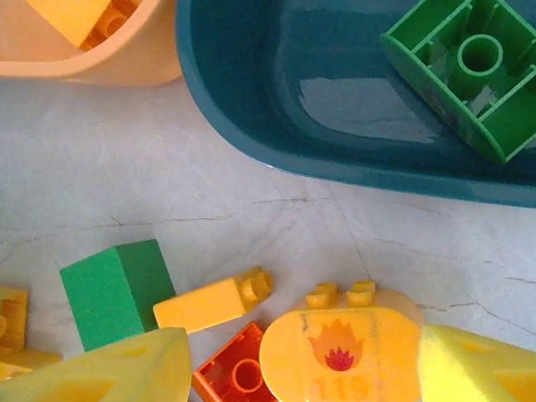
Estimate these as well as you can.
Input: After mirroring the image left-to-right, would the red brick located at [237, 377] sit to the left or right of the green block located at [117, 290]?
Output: left
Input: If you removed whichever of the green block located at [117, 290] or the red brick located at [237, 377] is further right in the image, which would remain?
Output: the green block
